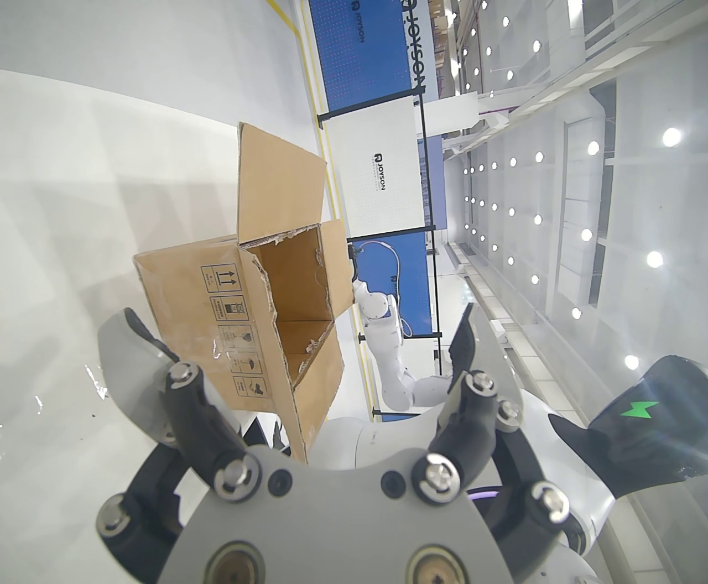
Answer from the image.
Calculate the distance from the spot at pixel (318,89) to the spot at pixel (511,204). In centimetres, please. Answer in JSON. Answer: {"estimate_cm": 568.0}
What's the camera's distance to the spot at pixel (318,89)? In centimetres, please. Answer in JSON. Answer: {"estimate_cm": 278.2}
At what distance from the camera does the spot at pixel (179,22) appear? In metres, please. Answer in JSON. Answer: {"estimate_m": 1.146}
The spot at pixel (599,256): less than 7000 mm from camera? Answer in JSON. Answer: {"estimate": true}
